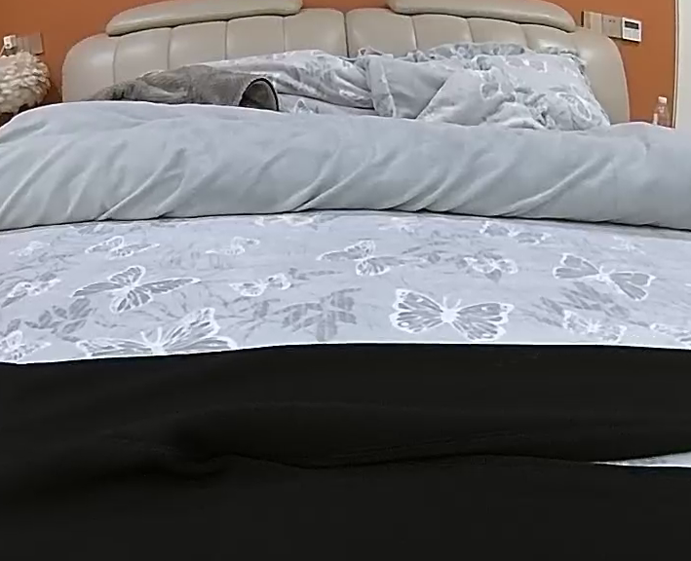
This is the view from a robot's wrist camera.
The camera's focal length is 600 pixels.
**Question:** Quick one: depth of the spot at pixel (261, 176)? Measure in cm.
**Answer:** About 100.5 centimetres.

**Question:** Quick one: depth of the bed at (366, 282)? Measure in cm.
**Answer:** About 70.1 centimetres.

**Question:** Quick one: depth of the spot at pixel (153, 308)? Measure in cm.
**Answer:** About 65.0 centimetres.

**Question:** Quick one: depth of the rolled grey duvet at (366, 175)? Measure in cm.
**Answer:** About 99.4 centimetres.

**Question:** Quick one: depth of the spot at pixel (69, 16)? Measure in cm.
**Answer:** About 195.6 centimetres.

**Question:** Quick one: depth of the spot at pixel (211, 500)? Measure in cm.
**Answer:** About 34.0 centimetres.

